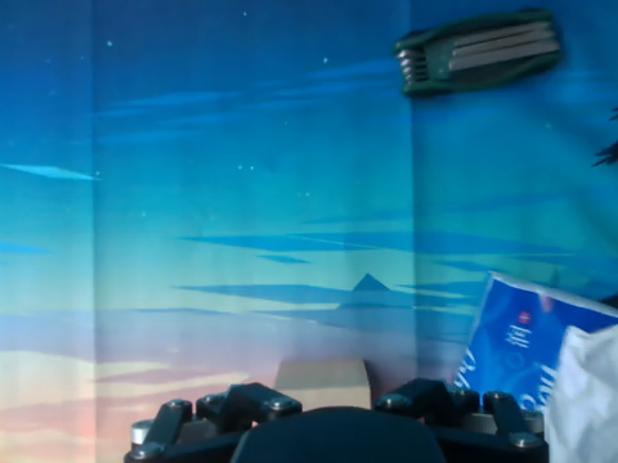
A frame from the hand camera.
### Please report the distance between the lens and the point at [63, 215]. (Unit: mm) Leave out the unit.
402

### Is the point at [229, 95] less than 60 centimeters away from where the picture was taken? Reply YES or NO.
YES

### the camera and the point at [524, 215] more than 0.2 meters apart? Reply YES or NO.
YES

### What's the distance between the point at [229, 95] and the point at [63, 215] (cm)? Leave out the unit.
13.7

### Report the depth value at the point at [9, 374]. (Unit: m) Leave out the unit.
0.406

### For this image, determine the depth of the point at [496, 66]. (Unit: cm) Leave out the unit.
37.8

